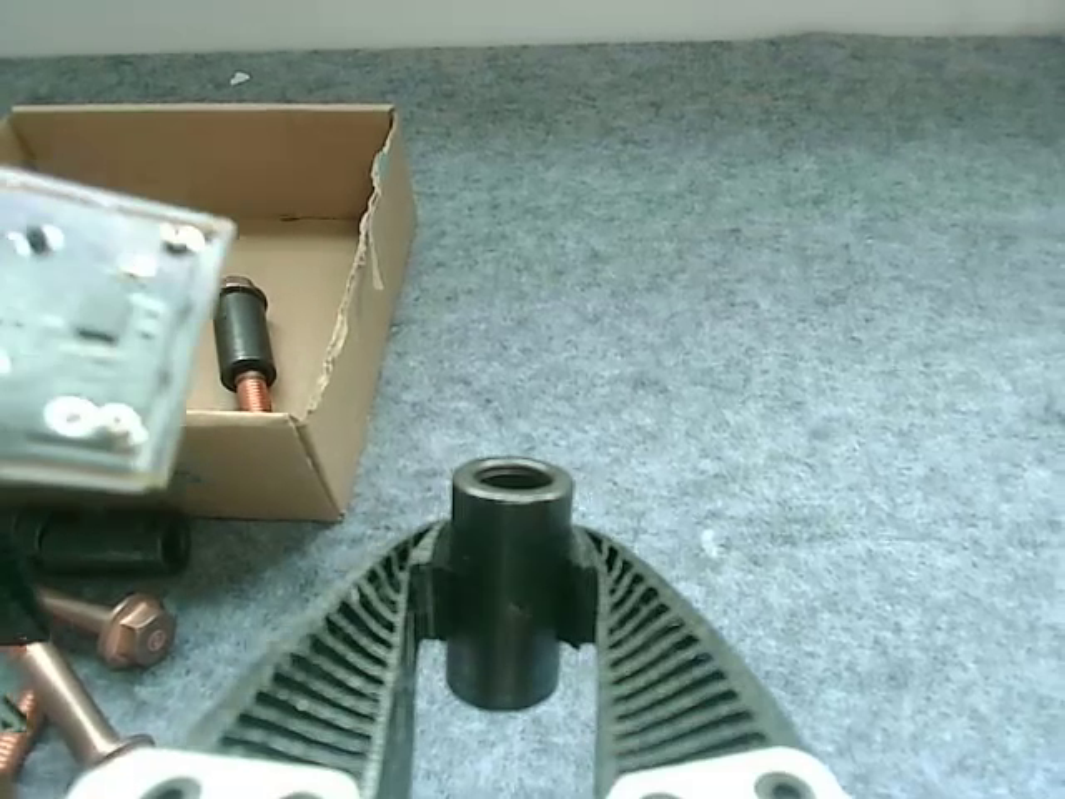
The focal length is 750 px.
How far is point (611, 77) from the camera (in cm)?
38.9
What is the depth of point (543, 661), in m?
0.113
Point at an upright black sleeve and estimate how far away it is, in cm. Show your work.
Location: (508, 618)
Edges: (430, 581), (593, 586)
Span in pixels = √((593 − 430)² + (586 − 581)²) = 163 px
Actual span ≈ 2.4 cm
Distance from the camera = focal length × actual span ÷ span in pixels = 750 × 2.4 ÷ 163 = 11.0 cm
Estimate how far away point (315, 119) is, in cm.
28.6
